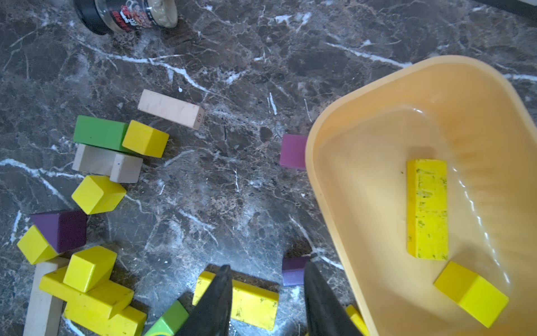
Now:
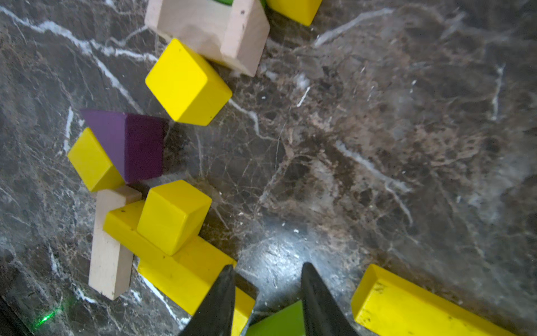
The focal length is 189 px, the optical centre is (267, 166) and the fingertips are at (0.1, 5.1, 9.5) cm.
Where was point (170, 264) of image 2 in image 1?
[84, 298]
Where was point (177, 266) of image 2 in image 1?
[88, 298]
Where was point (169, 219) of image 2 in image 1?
[84, 270]
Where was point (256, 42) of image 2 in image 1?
[133, 168]
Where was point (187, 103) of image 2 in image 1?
[94, 205]
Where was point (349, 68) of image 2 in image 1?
[180, 175]
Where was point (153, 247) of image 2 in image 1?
[74, 290]
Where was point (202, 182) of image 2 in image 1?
[111, 244]
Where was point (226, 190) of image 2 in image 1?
[126, 246]
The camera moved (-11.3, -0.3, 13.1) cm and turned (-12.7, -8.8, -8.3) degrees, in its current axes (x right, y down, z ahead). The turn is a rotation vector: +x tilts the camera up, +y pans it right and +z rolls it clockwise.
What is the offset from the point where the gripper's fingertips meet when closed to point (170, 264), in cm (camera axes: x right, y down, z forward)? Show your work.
Same point in image 1: (84, 298)
Lens distortion: small, but non-square pixels can throw off triangulation
Depth: about 11.9 cm
Right of the camera: about -6.1 cm
Down from the camera: about 5.8 cm
From the fingertips = (right, down, depth) - fingertips = (-6.1, 5.8, 11.9) - (0.1, 5.1, 9.5) = (-6.2, 0.7, 2.4) cm
Would the fingertips close on that exact spot? no
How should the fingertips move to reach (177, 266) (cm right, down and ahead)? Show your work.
Same point in image 1: (88, 298)
Lens distortion: small, but non-square pixels can throw off triangulation
Depth: about 11.8 cm
Right of the camera: about -5.6 cm
Down from the camera: about 5.8 cm
From the fingertips = (right, down, depth) - fingertips = (-5.6, 5.8, 11.8) - (0.1, 5.1, 9.5) = (-5.7, 0.7, 2.3) cm
Would the fingertips close on that exact spot? no
